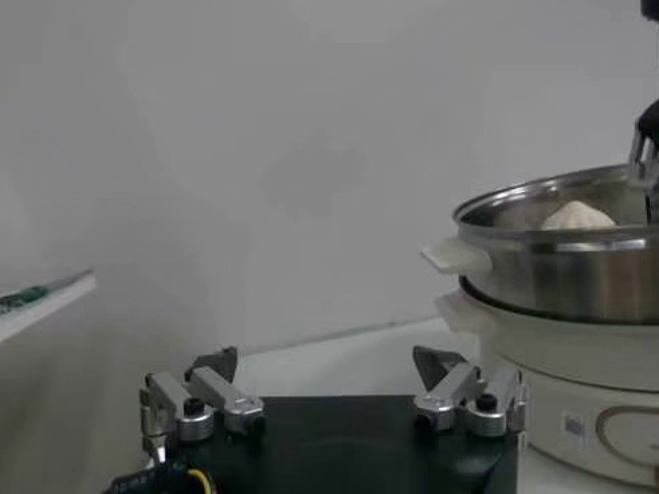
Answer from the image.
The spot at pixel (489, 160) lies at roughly 28.5 inches from the camera.
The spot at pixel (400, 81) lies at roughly 26.8 inches from the camera.
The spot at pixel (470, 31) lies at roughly 26.6 inches from the camera.
